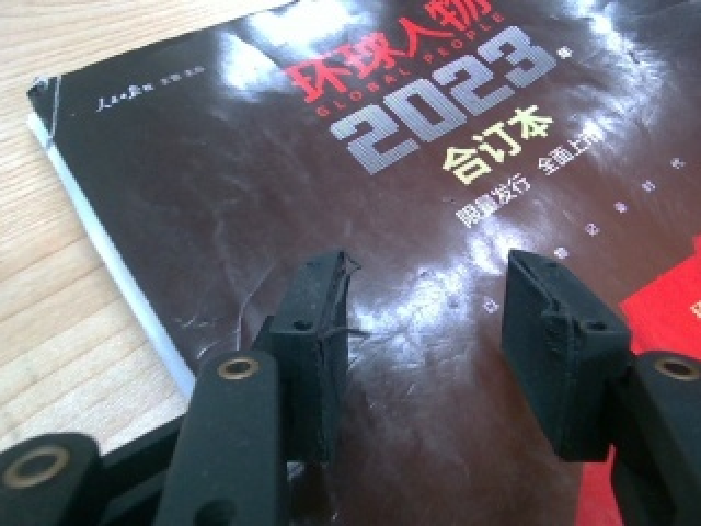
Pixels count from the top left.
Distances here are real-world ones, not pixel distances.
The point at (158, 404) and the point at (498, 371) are 8 centimetres apart.
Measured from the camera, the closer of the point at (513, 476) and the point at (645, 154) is the point at (513, 476).
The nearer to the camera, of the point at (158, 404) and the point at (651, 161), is the point at (158, 404).
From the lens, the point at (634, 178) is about 13 centimetres away.
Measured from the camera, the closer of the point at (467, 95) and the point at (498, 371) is the point at (498, 371).
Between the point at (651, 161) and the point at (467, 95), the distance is 6 centimetres.
